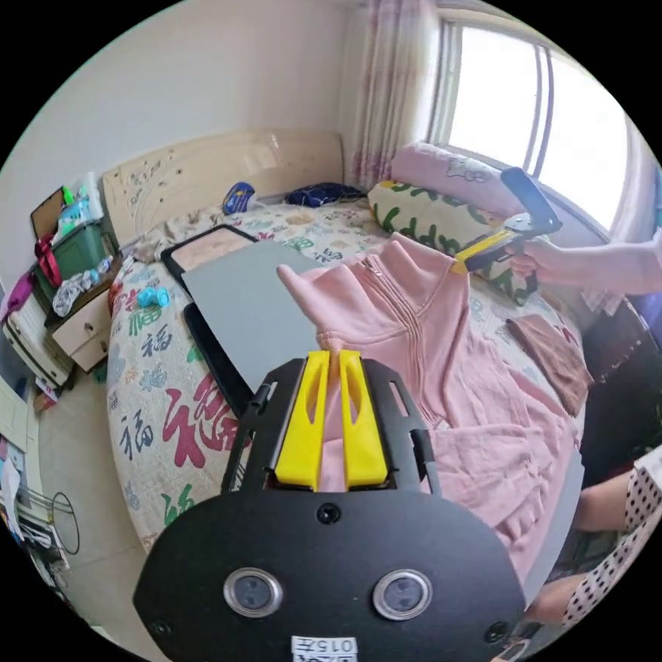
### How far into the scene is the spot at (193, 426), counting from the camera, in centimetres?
37.7 centimetres

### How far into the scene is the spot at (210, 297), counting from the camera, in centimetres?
67.4 centimetres

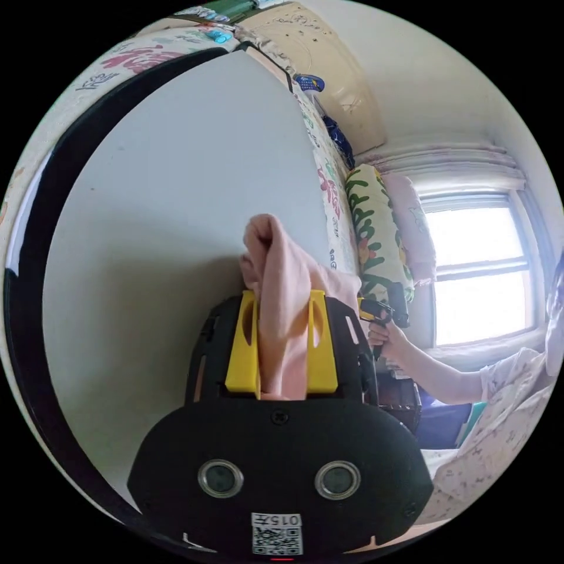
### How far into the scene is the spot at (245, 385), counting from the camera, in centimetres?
6.1 centimetres

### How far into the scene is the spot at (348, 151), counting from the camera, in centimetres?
138.5 centimetres

